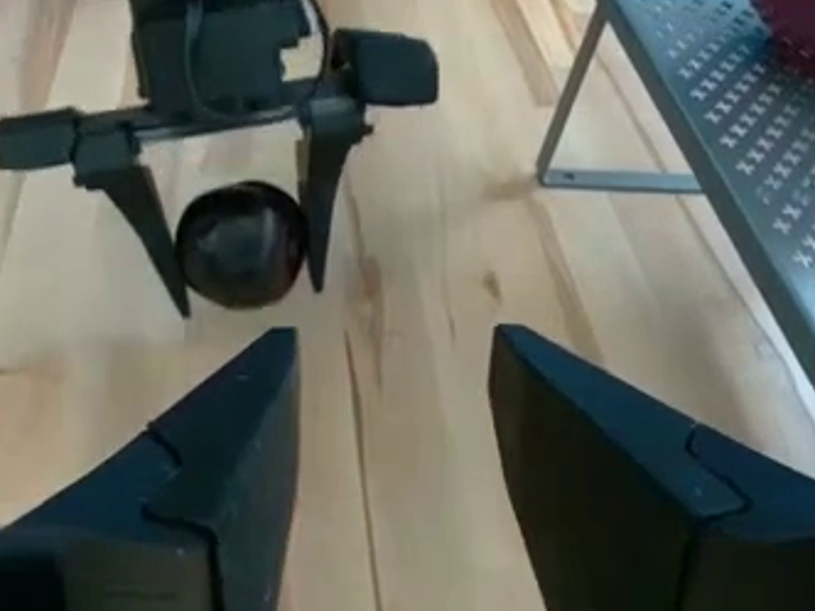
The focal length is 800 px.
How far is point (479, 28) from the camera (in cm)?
64.3
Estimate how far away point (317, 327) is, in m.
0.409
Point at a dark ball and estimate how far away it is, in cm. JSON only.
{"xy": [239, 226], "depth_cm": 33.4}
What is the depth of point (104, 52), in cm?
56.3
